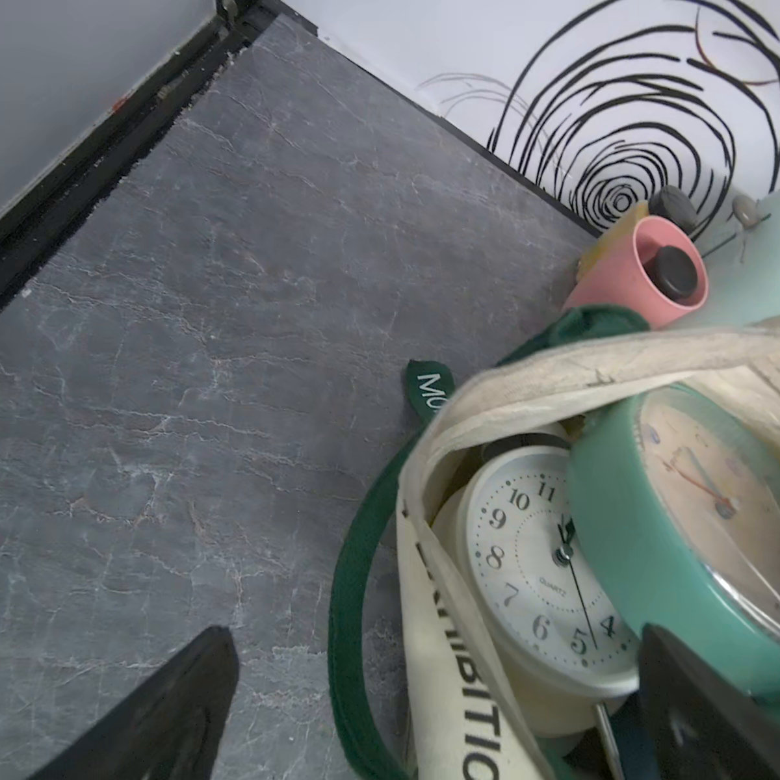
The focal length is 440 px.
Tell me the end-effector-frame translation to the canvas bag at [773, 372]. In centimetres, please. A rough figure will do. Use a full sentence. Along the gripper's own axes, the canvas bag at [773, 372] is offset from the fingertips by 13cm right, 2cm up and 9cm forward.
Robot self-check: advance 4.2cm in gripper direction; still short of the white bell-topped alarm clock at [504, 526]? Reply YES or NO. YES
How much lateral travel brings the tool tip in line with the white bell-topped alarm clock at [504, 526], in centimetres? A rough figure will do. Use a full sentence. To line the gripper up with the white bell-topped alarm clock at [504, 526], it needs to move 3cm right.
